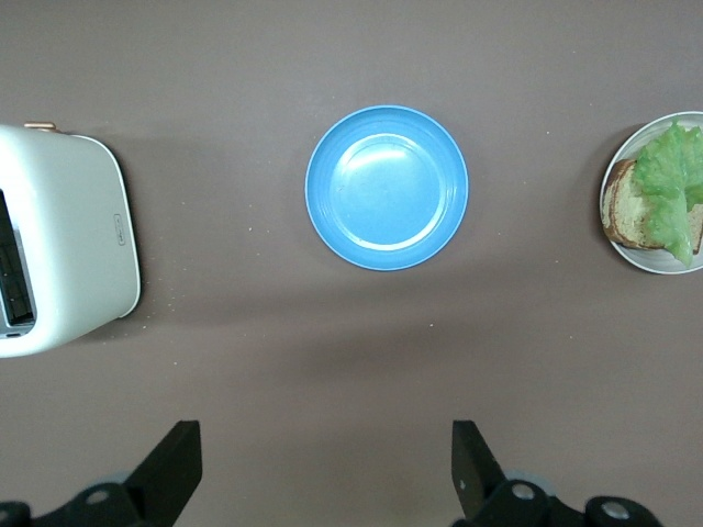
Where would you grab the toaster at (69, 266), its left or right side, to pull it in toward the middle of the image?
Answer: right
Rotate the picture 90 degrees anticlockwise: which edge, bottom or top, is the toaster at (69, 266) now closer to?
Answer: bottom
